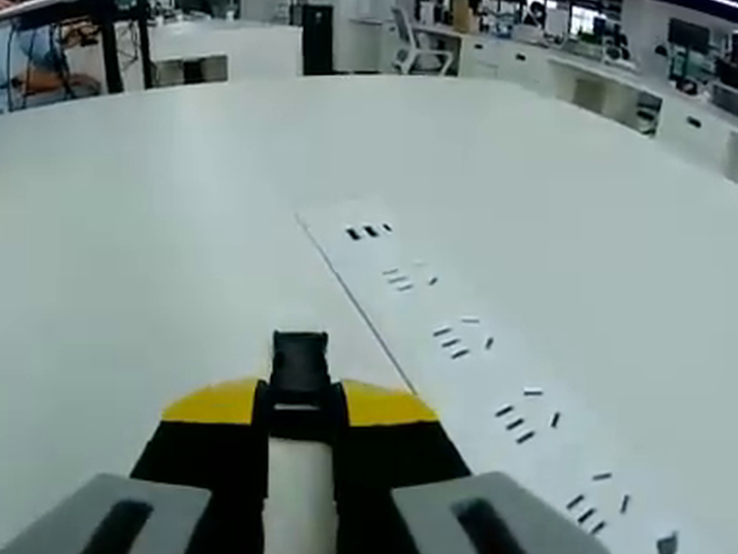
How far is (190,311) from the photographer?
0.157 metres

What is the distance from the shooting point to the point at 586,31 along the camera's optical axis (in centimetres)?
403.7

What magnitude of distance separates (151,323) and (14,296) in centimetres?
8.0

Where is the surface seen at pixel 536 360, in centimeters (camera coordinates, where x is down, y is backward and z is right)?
(3.5, -15.4, 6.8)

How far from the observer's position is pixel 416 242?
0.712ft

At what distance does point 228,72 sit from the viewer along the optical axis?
1733mm

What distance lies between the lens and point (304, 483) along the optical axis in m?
0.107

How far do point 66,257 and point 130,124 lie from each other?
258 millimetres

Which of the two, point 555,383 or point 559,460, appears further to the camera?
point 555,383

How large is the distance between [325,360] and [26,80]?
1.453 metres

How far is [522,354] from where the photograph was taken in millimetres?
156

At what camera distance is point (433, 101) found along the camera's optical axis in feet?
1.660

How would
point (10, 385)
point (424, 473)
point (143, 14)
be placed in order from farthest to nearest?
point (143, 14)
point (10, 385)
point (424, 473)

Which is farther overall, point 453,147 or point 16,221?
point 453,147

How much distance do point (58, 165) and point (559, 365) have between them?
1.247 feet

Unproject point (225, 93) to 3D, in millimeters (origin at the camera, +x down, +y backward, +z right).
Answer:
(-243, -479, -188)

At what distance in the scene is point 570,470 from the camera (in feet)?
0.371

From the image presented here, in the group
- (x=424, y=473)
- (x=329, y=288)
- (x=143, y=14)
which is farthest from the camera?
(x=143, y=14)

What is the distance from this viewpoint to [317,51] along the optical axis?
4.175 m

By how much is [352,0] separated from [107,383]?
16.053ft

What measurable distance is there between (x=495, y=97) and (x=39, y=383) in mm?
652

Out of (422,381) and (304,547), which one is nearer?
(304,547)

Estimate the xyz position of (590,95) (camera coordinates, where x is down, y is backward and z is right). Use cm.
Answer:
(-111.2, -225.4, 154.1)
